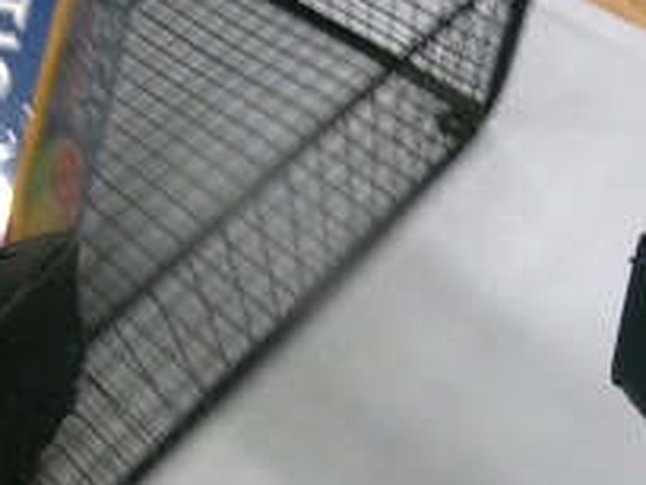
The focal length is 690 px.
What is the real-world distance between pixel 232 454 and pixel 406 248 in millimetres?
111

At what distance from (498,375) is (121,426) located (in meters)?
0.145

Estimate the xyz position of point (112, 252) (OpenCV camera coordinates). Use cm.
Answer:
(-9.2, 0.4, 29.5)

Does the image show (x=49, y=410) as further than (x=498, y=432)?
No

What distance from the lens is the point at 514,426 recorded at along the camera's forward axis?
25.8cm

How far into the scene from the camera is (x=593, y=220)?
11.96 inches

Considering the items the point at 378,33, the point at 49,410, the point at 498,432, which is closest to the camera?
the point at 49,410

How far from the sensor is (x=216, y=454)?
25.2 cm

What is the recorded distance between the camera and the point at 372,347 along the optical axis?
0.274 meters

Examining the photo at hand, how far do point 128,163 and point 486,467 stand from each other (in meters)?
0.203

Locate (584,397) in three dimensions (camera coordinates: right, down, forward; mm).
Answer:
(97, 58, 264)

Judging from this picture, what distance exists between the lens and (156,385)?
26.4 cm

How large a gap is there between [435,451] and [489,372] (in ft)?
0.125

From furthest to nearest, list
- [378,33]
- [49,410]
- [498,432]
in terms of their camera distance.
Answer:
[378,33]
[498,432]
[49,410]

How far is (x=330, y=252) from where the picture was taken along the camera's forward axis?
0.968ft

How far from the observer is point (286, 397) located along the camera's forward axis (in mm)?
263

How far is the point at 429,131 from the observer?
0.326 m

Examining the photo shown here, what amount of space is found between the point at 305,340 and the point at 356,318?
0.023 meters

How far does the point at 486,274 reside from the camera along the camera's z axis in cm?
29.0

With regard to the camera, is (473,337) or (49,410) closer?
(49,410)

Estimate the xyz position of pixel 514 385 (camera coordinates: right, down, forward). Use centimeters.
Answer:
(7.2, 5.4, 26.6)

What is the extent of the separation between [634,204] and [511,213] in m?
0.054
